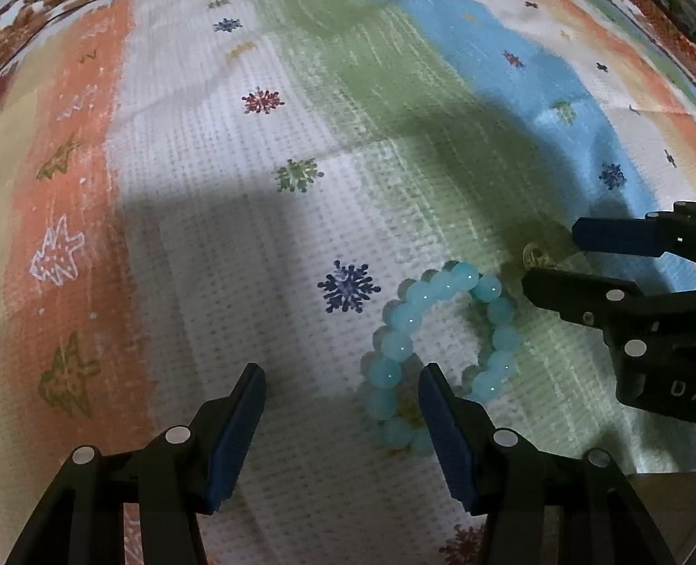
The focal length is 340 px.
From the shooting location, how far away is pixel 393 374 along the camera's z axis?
0.122 meters

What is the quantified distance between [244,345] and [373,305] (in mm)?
52

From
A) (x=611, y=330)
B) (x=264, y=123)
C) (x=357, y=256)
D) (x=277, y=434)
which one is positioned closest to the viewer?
(x=611, y=330)

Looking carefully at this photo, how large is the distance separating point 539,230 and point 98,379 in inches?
8.53

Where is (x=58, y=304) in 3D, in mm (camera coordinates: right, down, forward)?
(-139, 10, 119)

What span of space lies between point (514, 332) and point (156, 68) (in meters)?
0.271

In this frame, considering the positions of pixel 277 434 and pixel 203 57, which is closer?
pixel 277 434

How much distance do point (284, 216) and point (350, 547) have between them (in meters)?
0.137

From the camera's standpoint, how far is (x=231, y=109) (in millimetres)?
161

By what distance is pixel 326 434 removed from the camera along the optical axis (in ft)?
0.371

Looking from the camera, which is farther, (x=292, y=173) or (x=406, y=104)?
(x=406, y=104)

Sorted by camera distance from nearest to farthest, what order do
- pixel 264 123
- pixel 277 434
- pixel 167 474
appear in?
1. pixel 167 474
2. pixel 277 434
3. pixel 264 123

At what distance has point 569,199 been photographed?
15.9cm

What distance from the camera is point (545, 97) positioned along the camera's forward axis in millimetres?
186

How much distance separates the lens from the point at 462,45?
0.199 meters

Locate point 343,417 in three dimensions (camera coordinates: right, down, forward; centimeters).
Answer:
(-0.2, 4.9, 11.6)

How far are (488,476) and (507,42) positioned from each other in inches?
12.07

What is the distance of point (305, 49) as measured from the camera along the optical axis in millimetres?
185

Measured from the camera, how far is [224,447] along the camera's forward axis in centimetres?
7.4

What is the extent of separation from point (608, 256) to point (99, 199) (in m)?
0.277

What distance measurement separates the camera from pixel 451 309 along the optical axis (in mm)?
133

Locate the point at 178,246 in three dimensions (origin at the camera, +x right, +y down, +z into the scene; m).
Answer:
(-0.074, -0.016, 0.134)

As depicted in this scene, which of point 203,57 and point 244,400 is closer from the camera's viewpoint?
point 244,400
